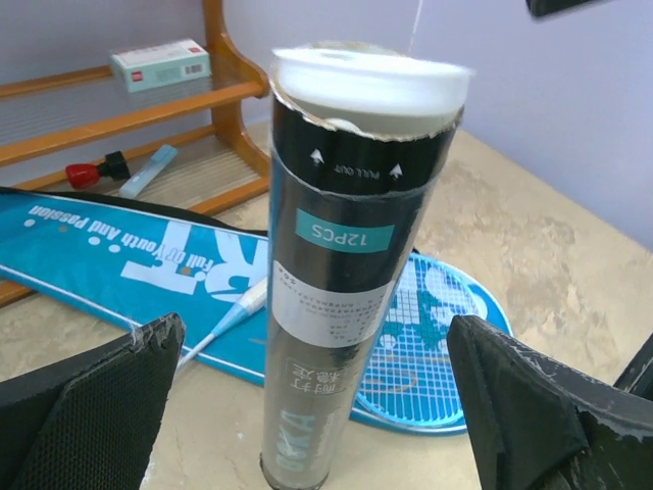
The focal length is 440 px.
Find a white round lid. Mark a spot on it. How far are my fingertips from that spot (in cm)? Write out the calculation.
Where the fingertips would meet: pixel (325, 323), depth: about 14.8 cm
White round lid: pixel (349, 81), depth: about 12.2 cm
Forward = object depth - fingertip depth = 12.2 - 14.8 = -2.6 cm
Right of the fingertips: about 0.8 cm
Down from the fingertips: about -7.2 cm
Straight-line distance = sqrt(forward^2 + right^2 + down^2) = sqrt((-2.6)^2 + 0.8^2 + (-7.2)^2) = 7.7 cm
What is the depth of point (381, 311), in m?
0.209
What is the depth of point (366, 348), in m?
0.231
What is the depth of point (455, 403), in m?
0.474
